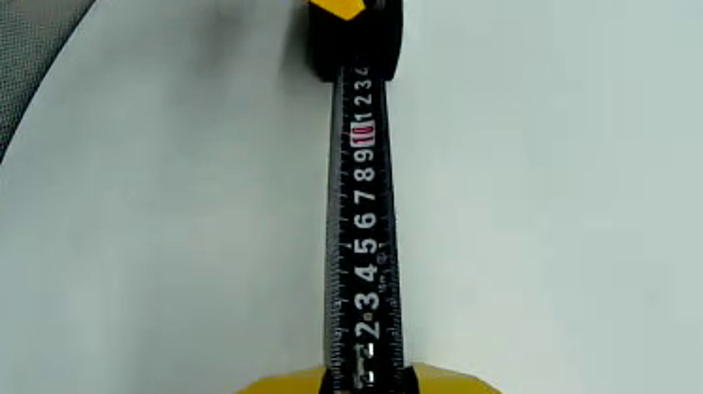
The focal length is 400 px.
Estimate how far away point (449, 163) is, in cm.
16.7
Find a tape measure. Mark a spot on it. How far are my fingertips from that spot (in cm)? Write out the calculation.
Where the fingertips would meet: at (366, 362), depth ≈ 12.5 cm
Tape measure: at (364, 338), depth ≈ 11.6 cm
Forward = object depth - fingertip depth = 11.6 - 12.5 = -0.9 cm
Right of the fingertips ≈ -0.1 cm
Down from the fingertips ≈ -1.3 cm
Straight-line distance = √(forward² + right² + down²) = √((-0.9)² + (-0.1)² + (-1.3)²) = 1.6 cm
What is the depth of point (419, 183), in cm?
16.3
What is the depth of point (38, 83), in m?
0.256
